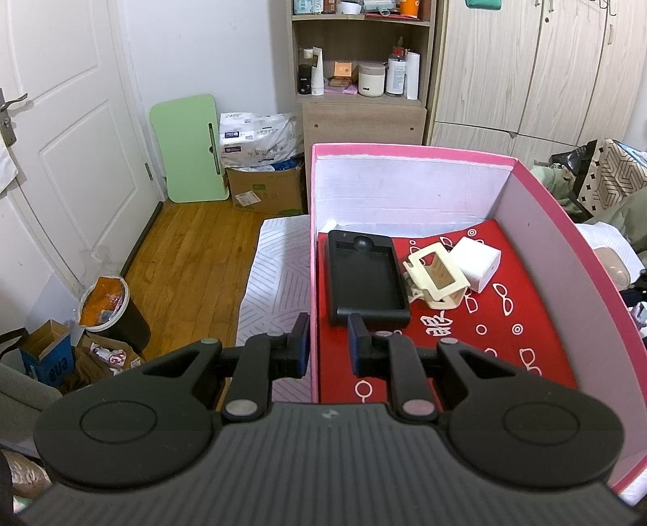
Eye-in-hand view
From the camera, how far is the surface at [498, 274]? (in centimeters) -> about 25.3cm
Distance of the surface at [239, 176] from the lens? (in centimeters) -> about 133.5cm
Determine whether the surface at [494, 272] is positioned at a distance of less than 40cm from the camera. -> yes
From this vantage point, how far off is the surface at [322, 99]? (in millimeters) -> about 989mm
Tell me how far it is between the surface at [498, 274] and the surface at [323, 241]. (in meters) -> about 0.171m
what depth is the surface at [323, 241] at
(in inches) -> about 11.1in
